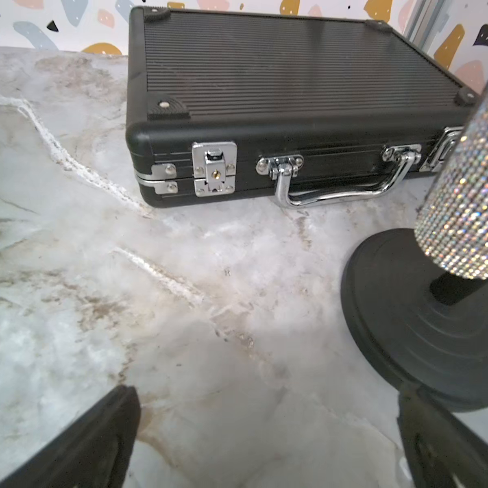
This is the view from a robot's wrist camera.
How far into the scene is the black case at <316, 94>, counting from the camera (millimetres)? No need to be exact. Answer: Roughly 206 mm.
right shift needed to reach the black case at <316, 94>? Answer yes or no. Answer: Yes.
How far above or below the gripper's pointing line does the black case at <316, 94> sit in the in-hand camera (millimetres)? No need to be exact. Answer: 89 mm up.
